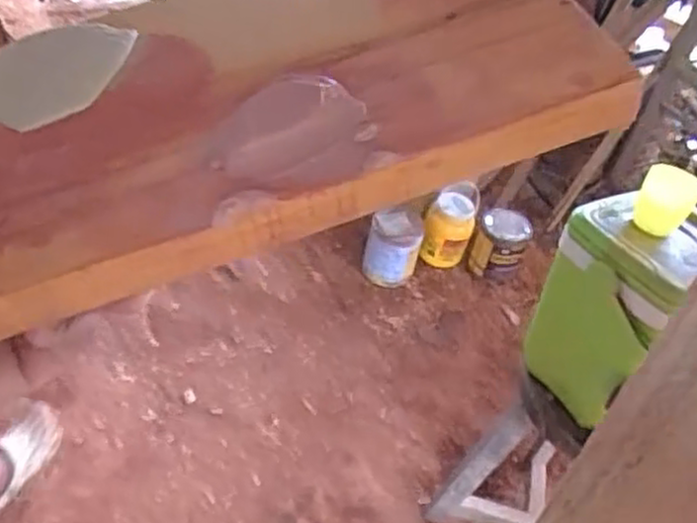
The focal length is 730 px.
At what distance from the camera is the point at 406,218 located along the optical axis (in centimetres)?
224.9

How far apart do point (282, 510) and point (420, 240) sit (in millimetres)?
946

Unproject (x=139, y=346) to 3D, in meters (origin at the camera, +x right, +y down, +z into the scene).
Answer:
(-0.561, 0.227, 1.985)

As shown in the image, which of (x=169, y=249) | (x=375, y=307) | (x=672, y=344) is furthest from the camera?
(x=375, y=307)

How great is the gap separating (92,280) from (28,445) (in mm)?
1537

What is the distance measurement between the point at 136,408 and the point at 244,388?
27.1 cm

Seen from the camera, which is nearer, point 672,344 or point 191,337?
point 672,344

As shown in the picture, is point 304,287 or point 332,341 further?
point 304,287

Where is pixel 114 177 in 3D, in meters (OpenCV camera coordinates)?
(-0.089, -0.032, 0.280)

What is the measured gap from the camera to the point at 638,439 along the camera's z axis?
24.2cm

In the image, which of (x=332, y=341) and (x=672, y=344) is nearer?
(x=672, y=344)

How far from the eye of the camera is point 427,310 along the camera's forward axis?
231.2 centimetres

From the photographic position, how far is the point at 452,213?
232.0 centimetres

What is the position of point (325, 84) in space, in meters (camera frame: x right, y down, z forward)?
(-0.009, -0.070, 0.286)

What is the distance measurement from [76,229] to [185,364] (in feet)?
5.745

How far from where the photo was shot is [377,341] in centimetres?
209.5

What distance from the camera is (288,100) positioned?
283mm

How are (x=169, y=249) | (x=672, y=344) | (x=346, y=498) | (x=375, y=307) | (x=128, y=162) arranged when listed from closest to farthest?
(x=672, y=344), (x=169, y=249), (x=128, y=162), (x=346, y=498), (x=375, y=307)

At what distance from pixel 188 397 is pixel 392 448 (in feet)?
1.760

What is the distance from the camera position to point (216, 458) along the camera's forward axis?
177.2cm

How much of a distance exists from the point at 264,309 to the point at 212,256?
71.54 inches

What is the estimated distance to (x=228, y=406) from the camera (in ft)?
6.190

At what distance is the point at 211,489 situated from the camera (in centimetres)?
171.2
